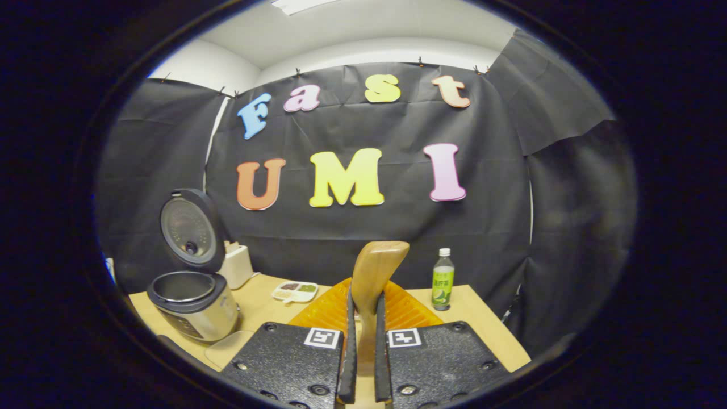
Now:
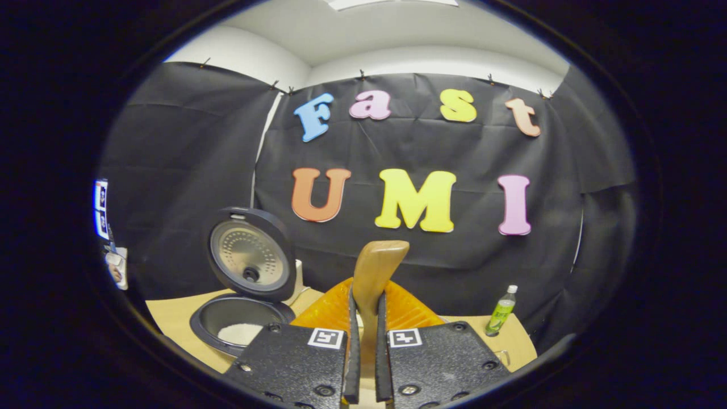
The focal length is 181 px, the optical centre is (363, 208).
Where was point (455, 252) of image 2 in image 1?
[389, 223]
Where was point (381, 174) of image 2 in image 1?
[312, 158]
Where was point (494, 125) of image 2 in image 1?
[419, 102]
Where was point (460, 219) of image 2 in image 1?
[389, 191]
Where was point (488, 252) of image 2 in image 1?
[424, 220]
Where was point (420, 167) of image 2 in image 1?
[347, 147]
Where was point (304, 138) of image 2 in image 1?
[246, 136]
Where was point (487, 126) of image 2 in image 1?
[411, 103]
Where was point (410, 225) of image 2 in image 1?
[341, 201]
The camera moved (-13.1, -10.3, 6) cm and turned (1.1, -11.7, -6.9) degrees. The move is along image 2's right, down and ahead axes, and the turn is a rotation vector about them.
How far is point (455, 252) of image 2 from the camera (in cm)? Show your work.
Same point in image 1: (389, 223)
Lens distortion: too large to triangulate
Estimated depth ≈ 68.0 cm
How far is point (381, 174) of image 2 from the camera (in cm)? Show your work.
Same point in image 1: (312, 158)
Lens distortion: too large to triangulate
Estimated depth ≈ 81.7 cm
